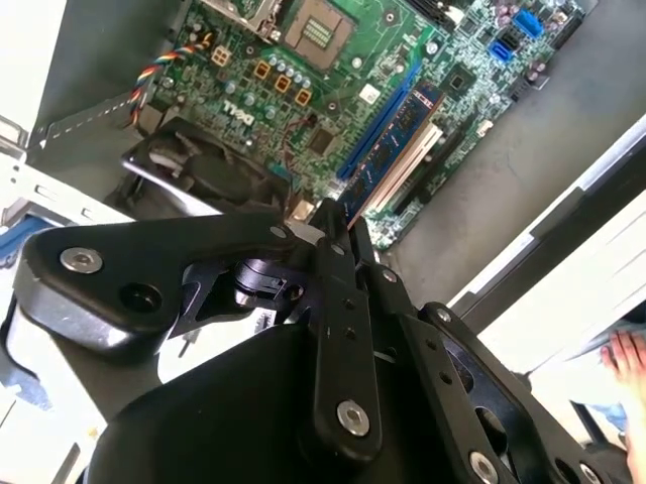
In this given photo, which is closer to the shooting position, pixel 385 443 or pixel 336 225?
pixel 385 443

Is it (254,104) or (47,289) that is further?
(254,104)

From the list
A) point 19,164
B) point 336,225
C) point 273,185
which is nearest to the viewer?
point 336,225

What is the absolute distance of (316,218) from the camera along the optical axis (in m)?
0.15

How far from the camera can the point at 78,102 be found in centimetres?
21.8

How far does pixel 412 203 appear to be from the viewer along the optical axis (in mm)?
364

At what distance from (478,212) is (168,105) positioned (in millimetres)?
256

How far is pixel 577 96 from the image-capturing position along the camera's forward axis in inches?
10.28

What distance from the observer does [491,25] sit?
0.958 feet

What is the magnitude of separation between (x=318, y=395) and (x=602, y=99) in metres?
0.27

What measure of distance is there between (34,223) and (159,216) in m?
0.20

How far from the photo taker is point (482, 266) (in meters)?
0.26

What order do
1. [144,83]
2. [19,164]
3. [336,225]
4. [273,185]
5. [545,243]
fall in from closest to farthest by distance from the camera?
1. [336,225]
2. [19,164]
3. [545,243]
4. [144,83]
5. [273,185]

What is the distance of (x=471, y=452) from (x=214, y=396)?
1.69 inches

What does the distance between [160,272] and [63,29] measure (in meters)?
0.16

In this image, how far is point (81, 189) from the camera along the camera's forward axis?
7.68 inches

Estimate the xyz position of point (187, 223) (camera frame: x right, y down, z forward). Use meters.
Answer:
(-0.032, -0.004, 0.095)

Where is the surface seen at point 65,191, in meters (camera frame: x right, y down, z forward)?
(-0.123, -0.024, 0.189)

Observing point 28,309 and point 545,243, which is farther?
point 545,243

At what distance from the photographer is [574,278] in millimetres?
218

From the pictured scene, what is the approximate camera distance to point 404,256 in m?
0.36

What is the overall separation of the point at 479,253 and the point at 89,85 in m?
0.26

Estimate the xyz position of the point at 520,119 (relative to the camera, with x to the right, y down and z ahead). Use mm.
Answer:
(153, -94, 305)
